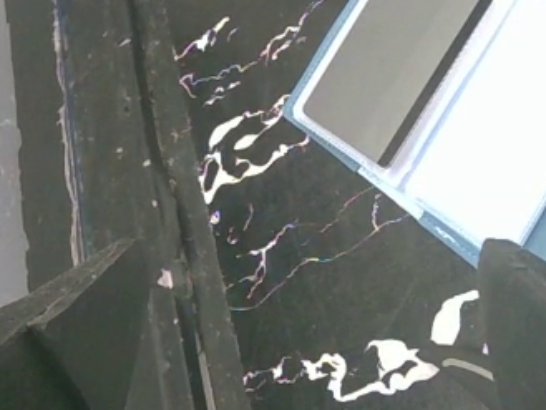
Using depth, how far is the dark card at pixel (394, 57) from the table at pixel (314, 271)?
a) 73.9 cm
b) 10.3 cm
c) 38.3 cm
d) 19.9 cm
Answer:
b)
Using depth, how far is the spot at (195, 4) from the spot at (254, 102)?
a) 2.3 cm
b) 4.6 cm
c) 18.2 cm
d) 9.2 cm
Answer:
d)
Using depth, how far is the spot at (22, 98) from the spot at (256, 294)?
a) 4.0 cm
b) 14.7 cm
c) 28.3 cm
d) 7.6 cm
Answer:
c)
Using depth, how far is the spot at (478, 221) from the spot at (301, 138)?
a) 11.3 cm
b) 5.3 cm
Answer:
a)
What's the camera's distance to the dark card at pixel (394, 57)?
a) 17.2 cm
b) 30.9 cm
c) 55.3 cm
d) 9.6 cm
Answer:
b)
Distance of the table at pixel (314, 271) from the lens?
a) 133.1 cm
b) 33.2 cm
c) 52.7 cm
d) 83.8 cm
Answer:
b)
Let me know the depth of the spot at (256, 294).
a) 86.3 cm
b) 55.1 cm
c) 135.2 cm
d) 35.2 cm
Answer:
d)
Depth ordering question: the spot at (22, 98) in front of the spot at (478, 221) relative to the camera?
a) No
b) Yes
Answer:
a)
